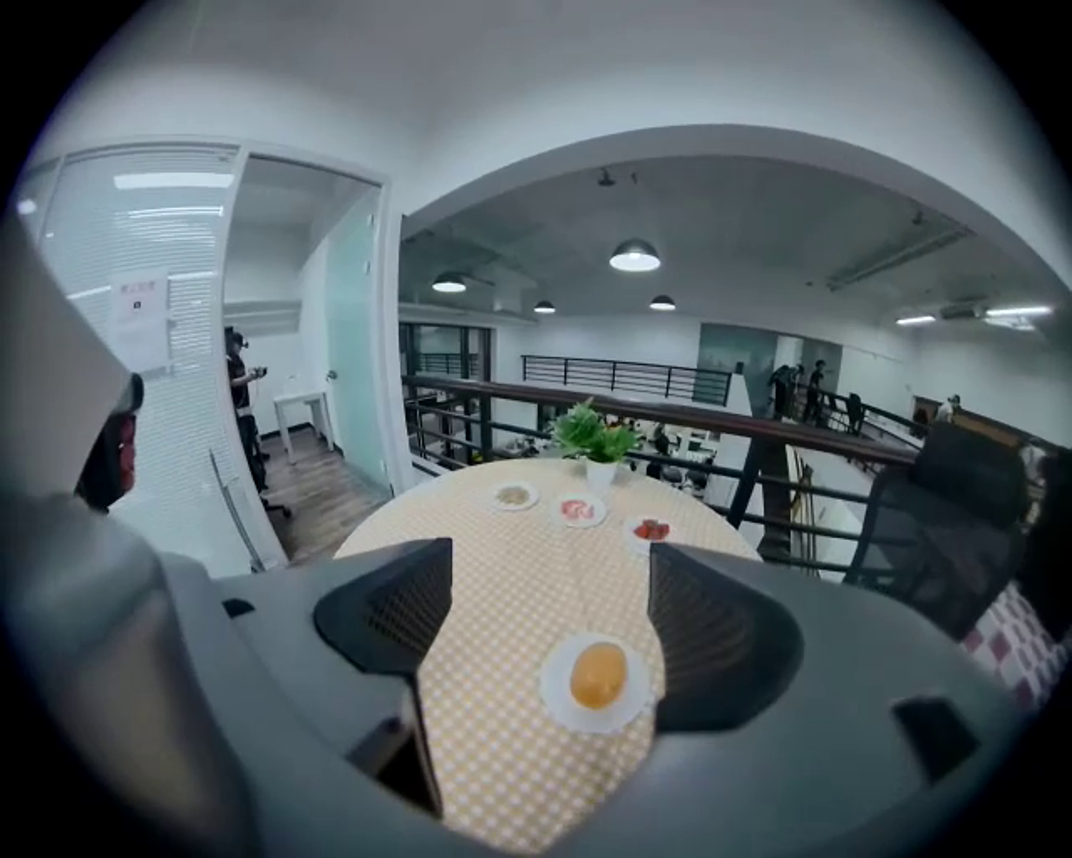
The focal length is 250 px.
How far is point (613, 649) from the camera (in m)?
0.27
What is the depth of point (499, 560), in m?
0.51
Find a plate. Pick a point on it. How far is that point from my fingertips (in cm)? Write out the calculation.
Where the fingertips would meet: pixel (525, 541), depth ≈ 10.7 cm
Plate: pixel (587, 510), depth ≈ 68.3 cm
Forward = object depth − fingertip depth = 68.3 − 10.7 = 57.6 cm
Right of the fingertips ≈ 13.6 cm
Down from the fingertips ≈ 19.4 cm
Distance = √(forward² + right² + down²) = √(57.6² + 13.6² + 19.4²) = 62.3 cm
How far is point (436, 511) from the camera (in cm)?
66.0
